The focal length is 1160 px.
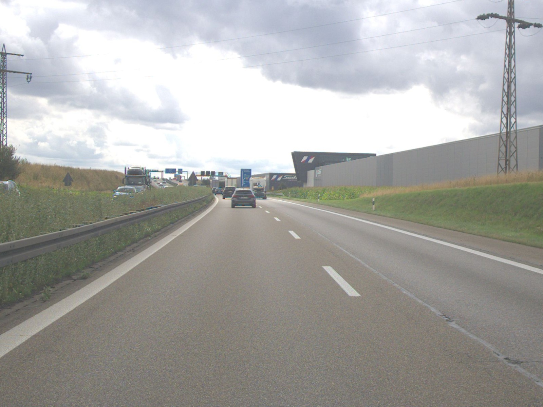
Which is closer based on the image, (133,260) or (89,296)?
(89,296)

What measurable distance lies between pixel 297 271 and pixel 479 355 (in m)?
10.2

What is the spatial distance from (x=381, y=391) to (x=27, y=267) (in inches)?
323

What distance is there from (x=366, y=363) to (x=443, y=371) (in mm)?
679

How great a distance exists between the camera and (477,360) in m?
10.2

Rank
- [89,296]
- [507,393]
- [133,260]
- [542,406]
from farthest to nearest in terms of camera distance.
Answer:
[133,260] → [89,296] → [507,393] → [542,406]

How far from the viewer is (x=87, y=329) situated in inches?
483

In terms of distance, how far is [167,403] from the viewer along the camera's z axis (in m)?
8.19

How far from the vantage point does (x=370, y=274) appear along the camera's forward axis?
19877 millimetres

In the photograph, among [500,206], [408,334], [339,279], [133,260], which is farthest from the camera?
[500,206]

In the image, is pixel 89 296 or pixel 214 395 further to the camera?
pixel 89 296

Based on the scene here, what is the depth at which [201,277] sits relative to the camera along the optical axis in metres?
19.3

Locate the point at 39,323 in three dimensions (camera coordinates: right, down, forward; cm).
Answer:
(-254, 131, 1277)

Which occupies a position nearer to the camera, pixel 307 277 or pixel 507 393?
pixel 507 393

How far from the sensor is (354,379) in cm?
925

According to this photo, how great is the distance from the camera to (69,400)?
8.36 meters

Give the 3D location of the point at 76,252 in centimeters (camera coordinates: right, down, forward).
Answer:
(-321, 80, 1911)

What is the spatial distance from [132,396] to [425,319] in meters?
5.76

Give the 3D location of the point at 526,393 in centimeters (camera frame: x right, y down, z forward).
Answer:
(191, 142, 873)

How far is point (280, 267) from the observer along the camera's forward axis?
21.7 m

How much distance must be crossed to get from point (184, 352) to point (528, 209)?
123 ft

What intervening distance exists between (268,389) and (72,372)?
1.73m

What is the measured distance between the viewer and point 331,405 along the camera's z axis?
815 centimetres
